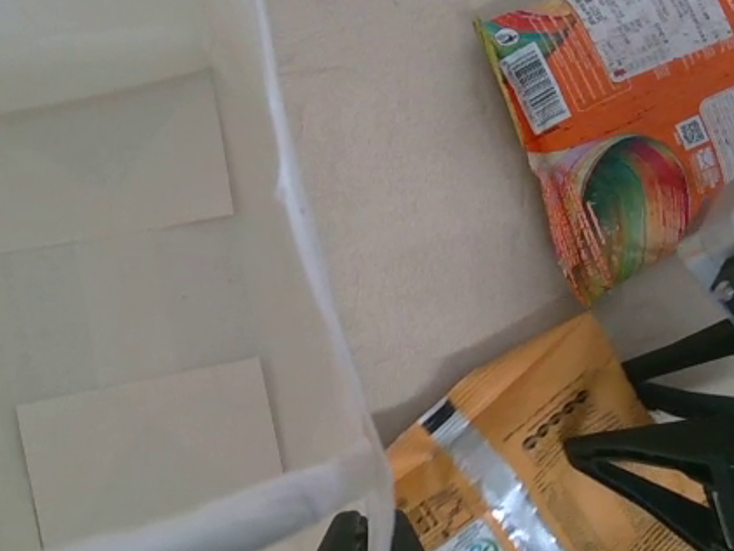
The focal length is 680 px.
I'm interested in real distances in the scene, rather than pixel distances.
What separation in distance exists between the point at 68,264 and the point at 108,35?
0.100 meters

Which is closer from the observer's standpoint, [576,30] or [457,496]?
[457,496]

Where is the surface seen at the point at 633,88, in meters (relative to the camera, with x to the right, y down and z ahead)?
(0.113, -0.079, 0.292)

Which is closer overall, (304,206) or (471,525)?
(471,525)

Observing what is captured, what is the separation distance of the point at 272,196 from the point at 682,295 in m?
0.196

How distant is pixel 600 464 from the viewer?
26.5cm

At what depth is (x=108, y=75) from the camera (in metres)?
0.300

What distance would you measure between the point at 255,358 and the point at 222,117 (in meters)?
0.110

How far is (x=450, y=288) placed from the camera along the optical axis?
0.311m

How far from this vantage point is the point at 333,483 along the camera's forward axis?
30.6cm

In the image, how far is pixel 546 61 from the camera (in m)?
0.294

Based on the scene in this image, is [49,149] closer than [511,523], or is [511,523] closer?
[511,523]

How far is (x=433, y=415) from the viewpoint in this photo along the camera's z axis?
11.36 inches

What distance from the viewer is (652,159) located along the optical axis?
291 millimetres

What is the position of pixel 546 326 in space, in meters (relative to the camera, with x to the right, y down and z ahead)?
(0.082, 0.024, 0.313)

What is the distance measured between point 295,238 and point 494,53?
118 millimetres

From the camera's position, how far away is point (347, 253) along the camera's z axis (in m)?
0.310
